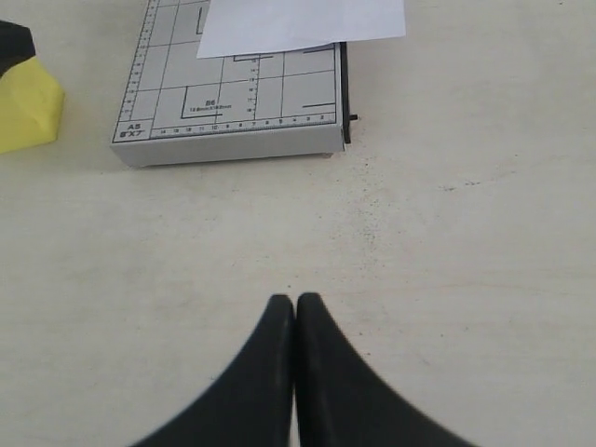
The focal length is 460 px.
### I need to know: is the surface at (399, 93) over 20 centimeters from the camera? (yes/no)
yes

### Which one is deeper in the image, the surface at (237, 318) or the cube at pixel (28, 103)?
the cube at pixel (28, 103)

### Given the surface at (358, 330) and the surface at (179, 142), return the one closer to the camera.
the surface at (358, 330)

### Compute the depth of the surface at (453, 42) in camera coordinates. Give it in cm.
38.8 centimeters

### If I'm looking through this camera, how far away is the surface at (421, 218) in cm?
31.6 centimeters

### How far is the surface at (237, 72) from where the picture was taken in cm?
36.3 centimeters

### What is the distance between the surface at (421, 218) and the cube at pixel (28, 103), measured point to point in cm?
32.9 centimeters

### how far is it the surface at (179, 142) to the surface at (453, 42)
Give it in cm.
24.1 centimeters

